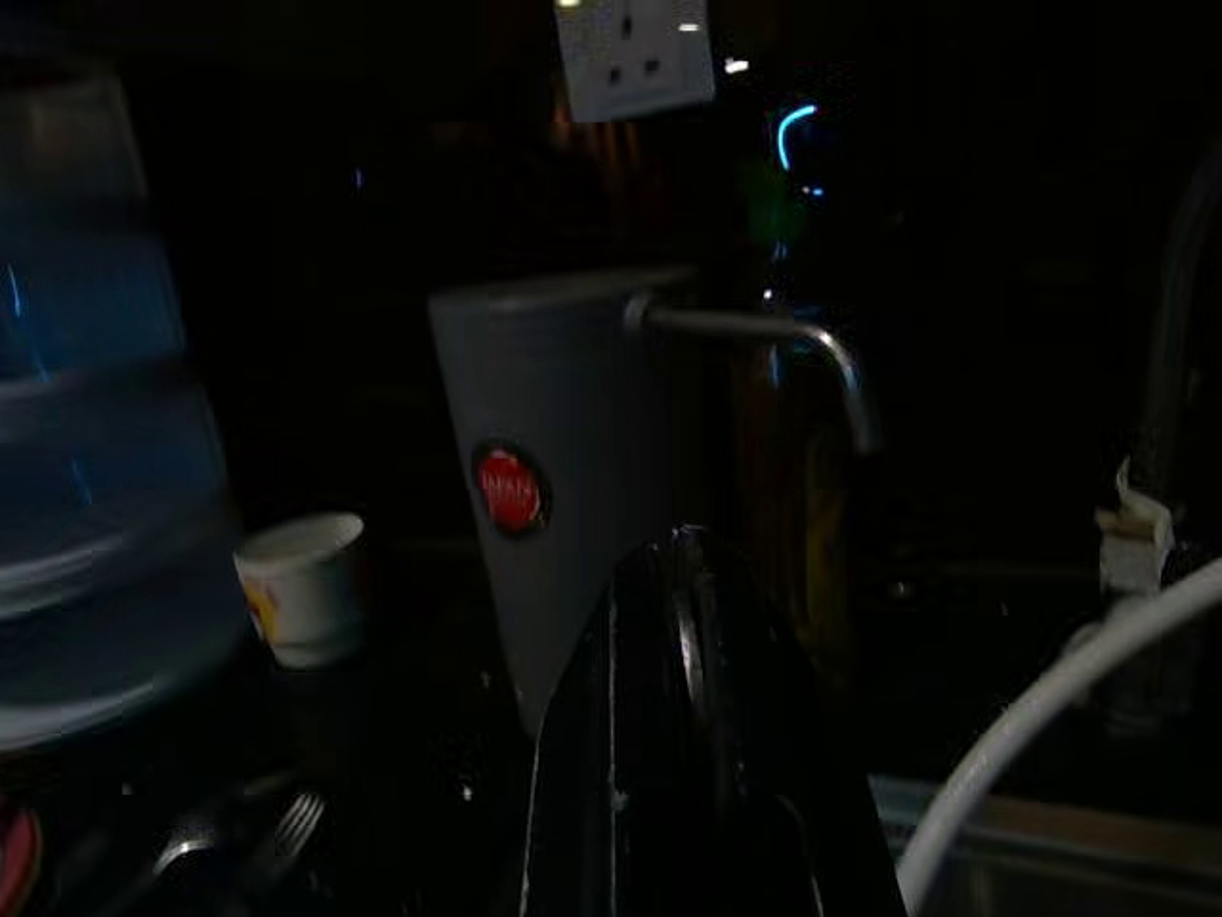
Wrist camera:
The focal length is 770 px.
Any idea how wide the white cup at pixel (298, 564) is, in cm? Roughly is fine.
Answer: 7 cm
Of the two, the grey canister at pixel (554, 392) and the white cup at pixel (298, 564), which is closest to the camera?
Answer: The grey canister
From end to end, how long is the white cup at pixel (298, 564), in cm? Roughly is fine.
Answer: 11 cm
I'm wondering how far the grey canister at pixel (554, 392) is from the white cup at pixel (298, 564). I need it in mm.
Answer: 267 mm
